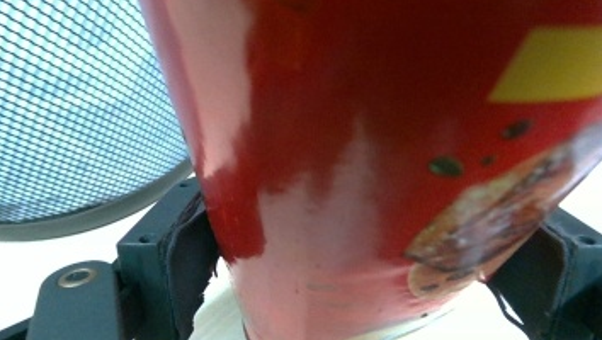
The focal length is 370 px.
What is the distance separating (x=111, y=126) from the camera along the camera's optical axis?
0.173 metres

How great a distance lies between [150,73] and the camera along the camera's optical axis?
0.169 m

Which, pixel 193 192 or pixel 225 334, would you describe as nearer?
pixel 193 192

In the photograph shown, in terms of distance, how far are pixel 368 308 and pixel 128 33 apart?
0.142 metres

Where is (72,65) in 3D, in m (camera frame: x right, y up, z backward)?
(-0.089, 0.041, -0.147)

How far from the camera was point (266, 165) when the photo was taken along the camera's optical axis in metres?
0.046

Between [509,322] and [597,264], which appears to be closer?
[597,264]

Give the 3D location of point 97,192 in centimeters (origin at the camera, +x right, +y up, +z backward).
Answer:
(-10.3, -1.2, -19.0)

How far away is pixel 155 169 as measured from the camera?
20.4 centimetres

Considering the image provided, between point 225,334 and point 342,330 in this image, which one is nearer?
point 342,330

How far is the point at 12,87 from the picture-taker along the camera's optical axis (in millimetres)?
141

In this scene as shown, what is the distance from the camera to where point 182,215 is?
0.264 ft

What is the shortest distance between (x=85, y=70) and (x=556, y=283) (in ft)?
0.558

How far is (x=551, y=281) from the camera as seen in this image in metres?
0.071

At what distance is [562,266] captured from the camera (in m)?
0.068

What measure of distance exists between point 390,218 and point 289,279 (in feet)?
0.081

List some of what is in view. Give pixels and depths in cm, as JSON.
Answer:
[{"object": "can", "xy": [378, 147], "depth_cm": 3.9}]

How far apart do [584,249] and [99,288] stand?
87 mm
